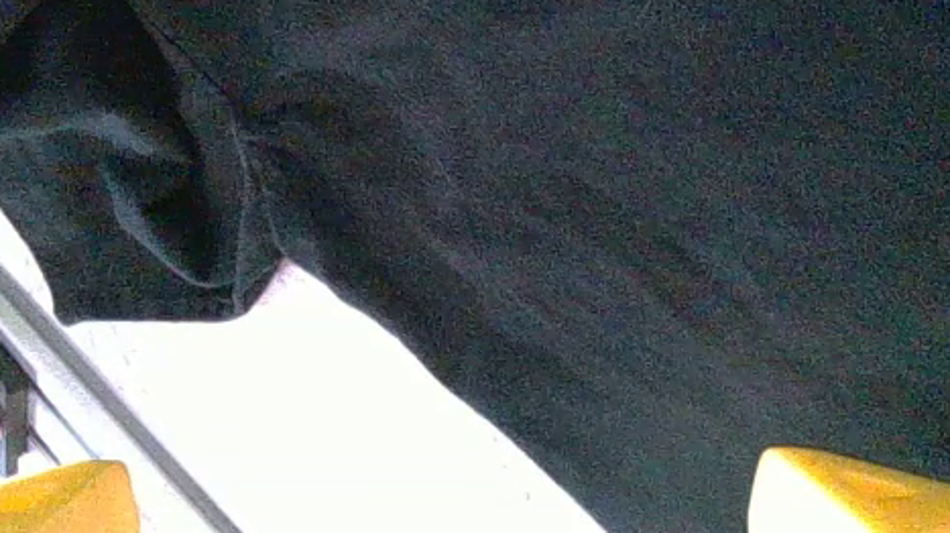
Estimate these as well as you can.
In 3D, how far are the fingertips from the aluminium rail at (x=29, y=334)? [centimeters]
The aluminium rail at (x=29, y=334) is 29.6 cm away.
